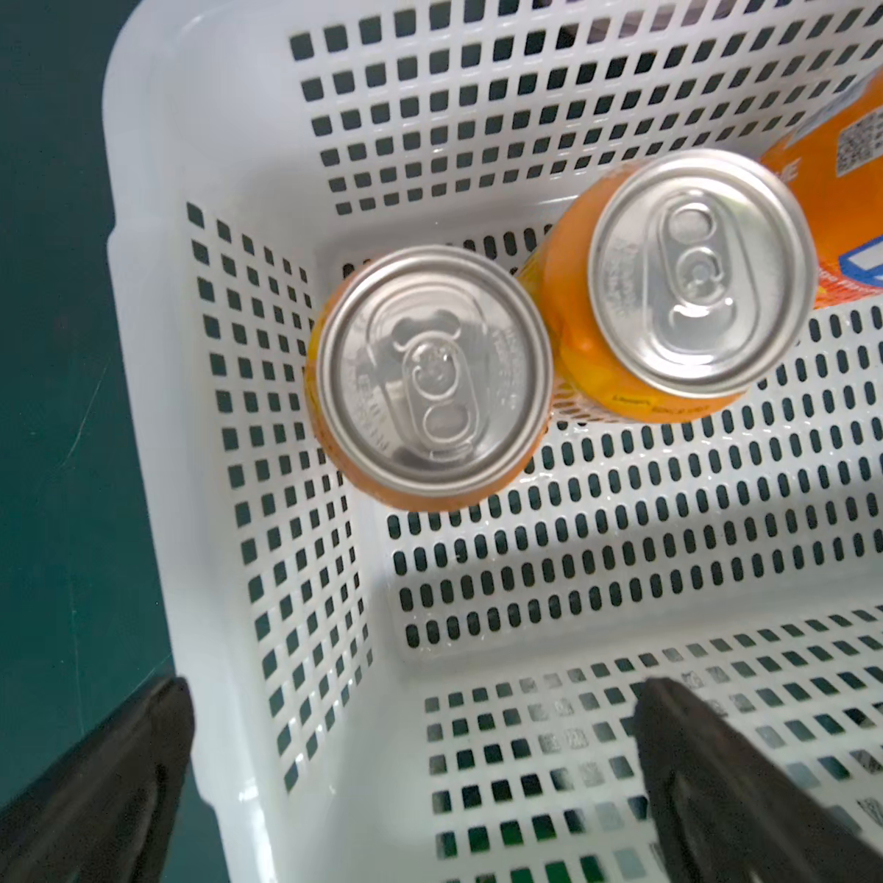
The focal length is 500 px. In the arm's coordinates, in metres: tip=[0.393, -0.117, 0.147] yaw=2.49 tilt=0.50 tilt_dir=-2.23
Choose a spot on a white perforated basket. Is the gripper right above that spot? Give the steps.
White perforated basket: at (850, 553)
Going straight down, the gripper lands at: (413, 554)
Error right in the picture ~ 0.202 m
Error up in the picture ~ -0.002 m
Picture right, in the arm's axes = (cos(yaw), sin(yaw)) = (cos(2.49), sin(2.49)) = (-0.795, 0.606)
Picture up, in the arm's axes = (-sin(yaw), cos(yaw)) = (-0.606, -0.795)
Move = error right * picture right + error up * picture up = 0.202 * (-0.795, 0.606) + (-0.002) * (-0.606, -0.795) = (-0.159, 0.124) m
Target = tip + move = (0.393, -0.117) + (-0.159, 0.124) = (0.234, 0.007) m
Length of the move = sqrt((-0.159)**2 + 0.124**2) = 0.202 m
Lined up (within 0.02 m)? 0.202 >= 0.02, so no
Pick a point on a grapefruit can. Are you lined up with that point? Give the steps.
Grapefruit can: at (429, 369)
Going straight down, the gripper lands at: (413, 554)
Error right in the picture ~ 0.003 m
Error up in the picture ~ 0.063 m
Picture right, in the arm's axes = (cos(yaw), sin(yaw)) = (cos(2.49), sin(2.49)) = (-0.795, 0.606)
Picture up, in the arm's axes = (-sin(yaw), cos(yaw)) = (-0.606, -0.795)
Move = error right * picture right + error up * picture up = 0.003 * (-0.795, 0.606) + 0.063 * (-0.606, -0.795) = (-0.041, -0.048) m
Target = tip + move = (0.393, -0.117) + (-0.041, -0.048) = (0.352, -0.165) m
Length of the move = sqrt((-0.041)**2 + (-0.048)**2) = 0.063 m
Lined up (within 0.02 m)? 0.063 >= 0.02, so no
